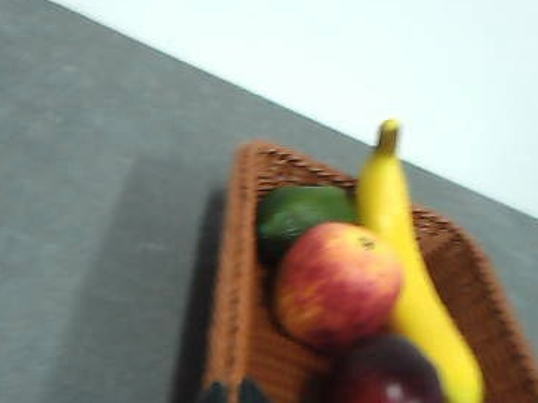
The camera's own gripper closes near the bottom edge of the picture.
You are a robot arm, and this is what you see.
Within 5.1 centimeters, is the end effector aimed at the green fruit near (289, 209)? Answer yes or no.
no
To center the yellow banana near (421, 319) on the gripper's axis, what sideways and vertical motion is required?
right 11.1 centimeters, then down 11.3 centimeters
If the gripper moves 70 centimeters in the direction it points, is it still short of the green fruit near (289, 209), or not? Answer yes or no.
no
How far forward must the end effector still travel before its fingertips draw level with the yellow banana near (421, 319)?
approximately 25.3 centimeters
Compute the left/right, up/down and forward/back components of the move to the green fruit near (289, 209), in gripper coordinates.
right 3.5 centimeters, then down 6.1 centimeters, then forward 30.2 centimeters
